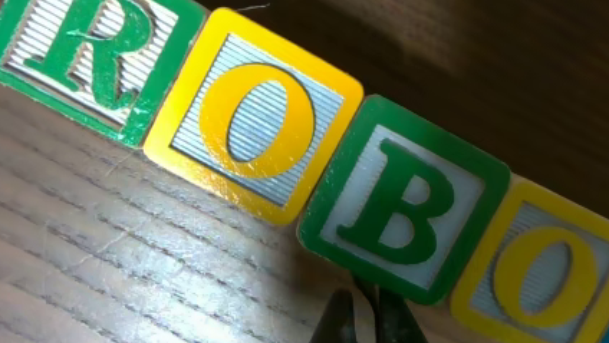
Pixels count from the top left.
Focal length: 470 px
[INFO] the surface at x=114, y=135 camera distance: 8 centimetres
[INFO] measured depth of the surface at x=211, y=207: 12 centimetres
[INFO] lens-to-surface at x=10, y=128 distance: 12 centimetres
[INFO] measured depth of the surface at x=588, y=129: 11 centimetres
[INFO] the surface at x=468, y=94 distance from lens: 11 centimetres
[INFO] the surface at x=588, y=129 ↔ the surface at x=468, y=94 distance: 3 centimetres
